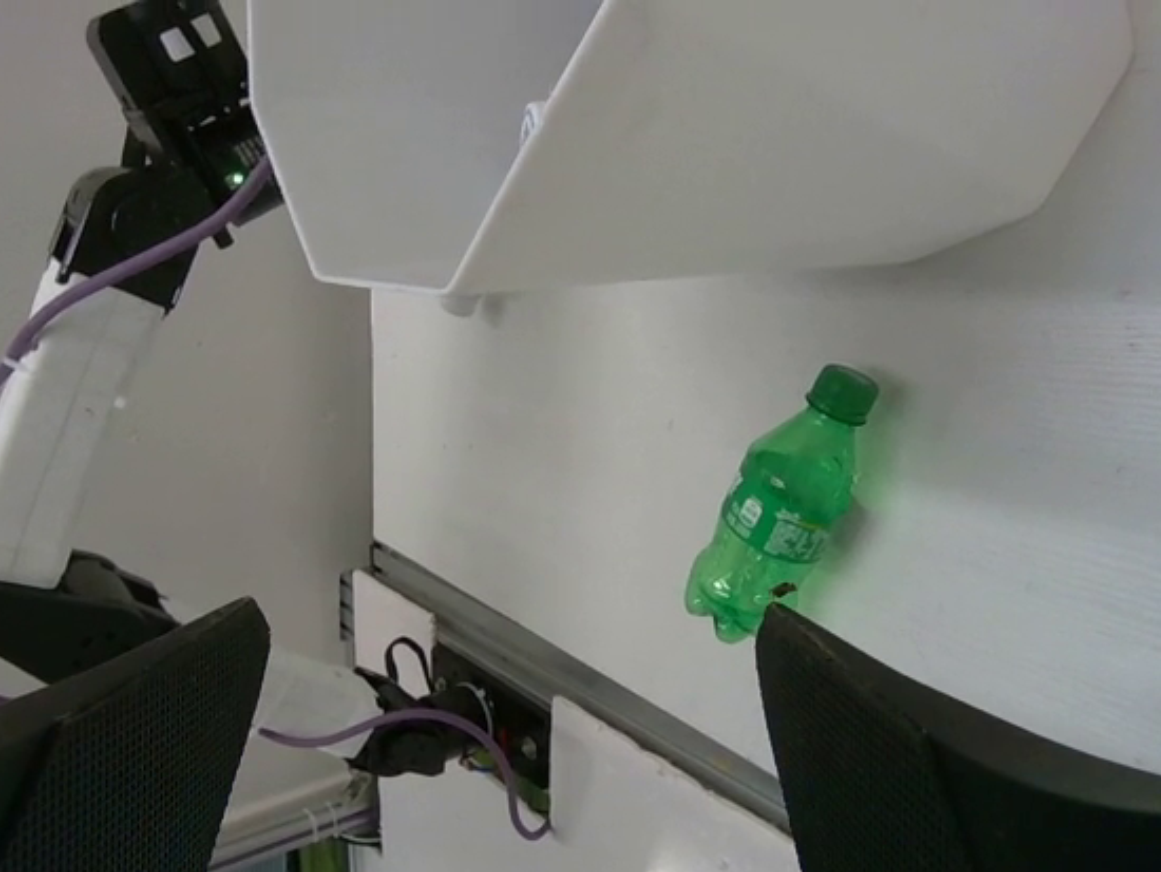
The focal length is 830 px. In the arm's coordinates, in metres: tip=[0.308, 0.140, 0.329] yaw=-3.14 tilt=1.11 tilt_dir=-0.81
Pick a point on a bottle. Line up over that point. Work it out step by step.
Bottle: at (790, 495)
Where the gripper would land: (1157, 483)
Gap right in the image: about -0.140 m
Gap up in the image: about -0.018 m
Image right, in the arm's axes = (cos(yaw), sin(yaw)) = (cos(-3.14), sin(-3.14)) = (-1.000, -0.002)
Image up, in the arm's axes = (-sin(yaw), cos(yaw)) = (0.002, -1.000)
Move = gap right * image right + gap up * image up = -0.140 * (-1.000, -0.002) + (-0.018) * (0.002, -1.000) = (0.140, 0.018) m
New position = tip + move = (0.308, 0.140) + (0.140, 0.018) = (0.448, 0.158) m
Distance to move = sqrt(0.140^2 + 0.018^2) = 0.141 m
Already lined up (within 0.02 m)? 0.141 >= 0.02, so no
